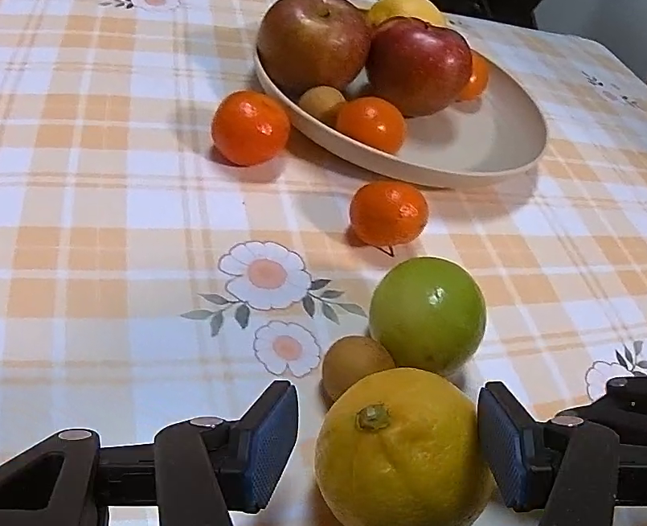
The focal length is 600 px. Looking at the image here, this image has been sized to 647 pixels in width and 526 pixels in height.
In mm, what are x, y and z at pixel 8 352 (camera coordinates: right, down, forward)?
(-117, 33, 198)

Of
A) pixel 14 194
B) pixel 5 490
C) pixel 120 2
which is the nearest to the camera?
pixel 5 490

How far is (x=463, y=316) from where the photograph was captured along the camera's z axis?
0.717 ft

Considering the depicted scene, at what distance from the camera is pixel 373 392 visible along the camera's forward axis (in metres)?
0.153

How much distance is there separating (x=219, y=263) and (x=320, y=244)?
0.165 feet

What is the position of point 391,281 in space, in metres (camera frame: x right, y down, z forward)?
(0.025, 0.007, 0.225)

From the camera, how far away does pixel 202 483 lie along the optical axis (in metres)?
0.084

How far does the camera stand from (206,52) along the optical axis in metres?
0.375

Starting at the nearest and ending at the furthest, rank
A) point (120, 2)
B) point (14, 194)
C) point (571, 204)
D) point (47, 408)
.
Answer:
point (47, 408), point (14, 194), point (571, 204), point (120, 2)

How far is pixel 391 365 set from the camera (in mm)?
214

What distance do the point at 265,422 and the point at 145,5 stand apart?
382 mm

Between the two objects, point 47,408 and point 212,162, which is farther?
point 212,162

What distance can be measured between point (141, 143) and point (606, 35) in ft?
4.600

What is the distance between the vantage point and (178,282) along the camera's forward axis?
24.3cm

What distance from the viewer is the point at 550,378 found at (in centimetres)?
25.8

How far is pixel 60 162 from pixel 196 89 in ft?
0.338

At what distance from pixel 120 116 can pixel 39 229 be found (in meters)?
0.092

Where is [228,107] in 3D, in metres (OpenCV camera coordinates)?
(-0.047, -0.075, 0.285)

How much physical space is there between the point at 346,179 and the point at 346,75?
6.4 cm

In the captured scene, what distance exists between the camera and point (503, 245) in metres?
0.315

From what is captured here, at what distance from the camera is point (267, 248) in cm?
27.0

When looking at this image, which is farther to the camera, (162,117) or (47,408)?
(162,117)

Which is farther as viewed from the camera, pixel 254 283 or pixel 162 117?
pixel 162 117
